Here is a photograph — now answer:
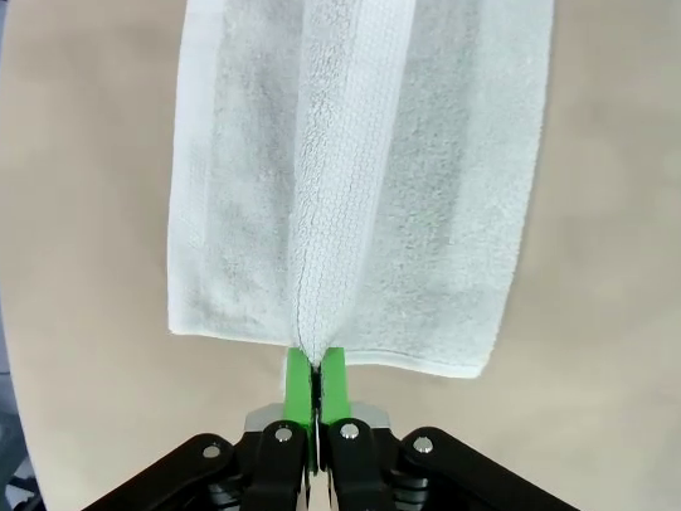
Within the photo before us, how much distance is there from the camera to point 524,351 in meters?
0.24

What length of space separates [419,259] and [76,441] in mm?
247

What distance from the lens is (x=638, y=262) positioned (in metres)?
0.23

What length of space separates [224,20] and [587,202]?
0.20 m

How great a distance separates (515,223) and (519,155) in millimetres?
34

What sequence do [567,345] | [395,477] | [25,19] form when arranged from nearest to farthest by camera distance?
[395,477] < [25,19] < [567,345]

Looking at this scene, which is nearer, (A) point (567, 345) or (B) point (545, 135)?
(B) point (545, 135)

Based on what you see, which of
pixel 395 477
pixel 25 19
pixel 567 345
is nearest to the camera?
pixel 395 477

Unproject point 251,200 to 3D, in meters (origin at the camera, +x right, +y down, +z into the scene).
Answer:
(-0.042, -0.026, 0.212)

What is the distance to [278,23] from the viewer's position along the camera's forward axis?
189 mm

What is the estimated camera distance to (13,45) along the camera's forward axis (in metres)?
0.18

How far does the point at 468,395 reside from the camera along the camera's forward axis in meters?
0.25

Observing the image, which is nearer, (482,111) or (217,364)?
(482,111)

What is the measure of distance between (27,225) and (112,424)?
0.13m

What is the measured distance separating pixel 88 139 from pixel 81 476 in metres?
0.23

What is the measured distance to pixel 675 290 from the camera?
23.8 cm

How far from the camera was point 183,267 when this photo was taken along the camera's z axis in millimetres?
219

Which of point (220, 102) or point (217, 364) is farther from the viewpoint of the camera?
point (217, 364)

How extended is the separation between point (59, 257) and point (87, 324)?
41 mm

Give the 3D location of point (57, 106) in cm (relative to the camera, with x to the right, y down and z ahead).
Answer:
(-14.4, -7.7, 19.3)

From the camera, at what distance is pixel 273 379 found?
0.784 feet

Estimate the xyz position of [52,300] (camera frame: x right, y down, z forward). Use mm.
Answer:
(-163, 26, 222)

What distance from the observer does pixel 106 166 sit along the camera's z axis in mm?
204
